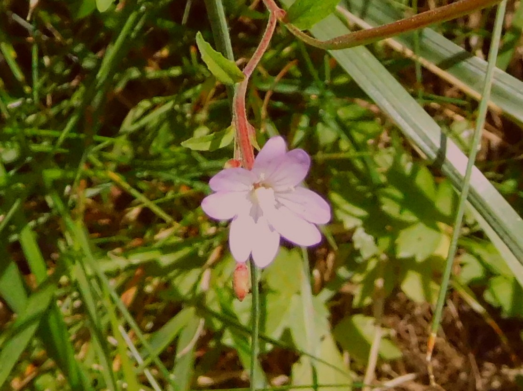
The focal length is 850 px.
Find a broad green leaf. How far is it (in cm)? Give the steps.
Location: (362, 339)
Edges: (337, 324), (400, 357)
Size in pixels = sqrt((400 - 337)**2 + (357 - 324)**2) = 71 px
True size ~ 1.2 cm
Distance = focal length * true size / size in pixels = 850 * 1.2 / 71 = 14.4 cm
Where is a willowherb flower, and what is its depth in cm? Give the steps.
Location: (267, 203)
Edges: (230, 237), (310, 164)
Size in pixels = sqrt((310 - 230)**2 + (237 - 164)**2) = 108 px
True size ~ 1.3 cm
Distance = focal length * true size / size in pixels = 850 * 1.3 / 108 = 10.2 cm
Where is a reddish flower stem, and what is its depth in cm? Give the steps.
Location: (242, 93)
Edges: (244, 165), (270, 13)
Size in pixels = sqrt((270 - 244)**2 + (165 - 13)**2) = 154 px
True size ~ 1.8 cm
Distance = focal length * true size / size in pixels = 850 * 1.8 / 154 = 9.9 cm
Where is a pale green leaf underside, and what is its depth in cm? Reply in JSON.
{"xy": [218, 63], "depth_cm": 9.6}
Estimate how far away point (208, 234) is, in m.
0.132
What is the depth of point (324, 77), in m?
0.129
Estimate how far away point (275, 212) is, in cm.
10.2
